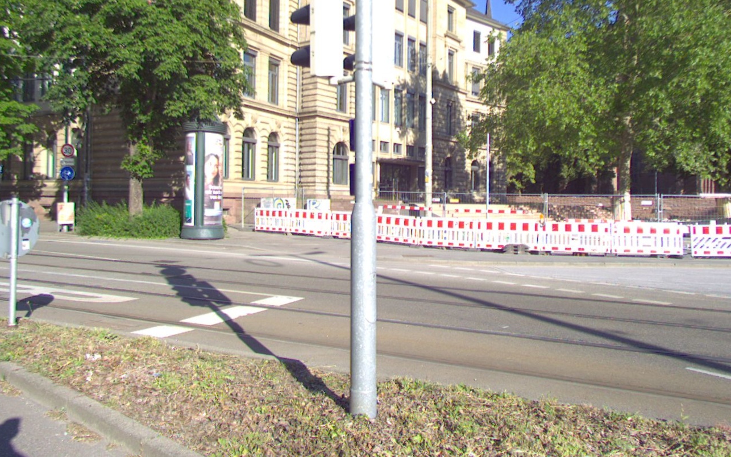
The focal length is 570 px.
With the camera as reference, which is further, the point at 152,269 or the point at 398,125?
the point at 398,125

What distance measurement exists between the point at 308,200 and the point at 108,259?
16701 mm

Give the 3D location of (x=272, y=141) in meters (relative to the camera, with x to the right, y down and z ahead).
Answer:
(-6.17, -5.63, 37.32)

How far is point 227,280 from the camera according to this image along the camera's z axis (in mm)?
10699

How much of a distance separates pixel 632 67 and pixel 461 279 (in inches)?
953

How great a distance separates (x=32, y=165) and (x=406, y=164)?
25410mm

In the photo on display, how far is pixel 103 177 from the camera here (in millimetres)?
31271

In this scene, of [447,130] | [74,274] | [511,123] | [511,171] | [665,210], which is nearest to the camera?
[74,274]

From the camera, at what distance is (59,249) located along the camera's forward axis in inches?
675

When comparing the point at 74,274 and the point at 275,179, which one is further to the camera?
the point at 275,179

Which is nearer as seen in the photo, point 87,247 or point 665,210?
point 87,247

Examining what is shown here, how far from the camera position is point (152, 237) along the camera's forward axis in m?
21.5

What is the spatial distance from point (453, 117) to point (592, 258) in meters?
33.7

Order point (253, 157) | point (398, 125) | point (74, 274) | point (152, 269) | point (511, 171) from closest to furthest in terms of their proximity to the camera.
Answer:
point (74, 274), point (152, 269), point (253, 157), point (398, 125), point (511, 171)

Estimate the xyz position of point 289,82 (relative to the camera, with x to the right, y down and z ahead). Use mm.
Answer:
(-4878, -9136, 35790)

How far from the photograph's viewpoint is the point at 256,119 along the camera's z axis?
32.5m

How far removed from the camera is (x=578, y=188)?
7907cm

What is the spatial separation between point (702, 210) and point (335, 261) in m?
55.5

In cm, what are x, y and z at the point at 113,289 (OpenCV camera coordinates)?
(-425, 98, 959)

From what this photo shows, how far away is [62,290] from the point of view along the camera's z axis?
30.5ft

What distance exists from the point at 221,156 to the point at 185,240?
341 centimetres

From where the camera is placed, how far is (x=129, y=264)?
13.3 metres

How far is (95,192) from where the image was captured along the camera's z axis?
31544 millimetres
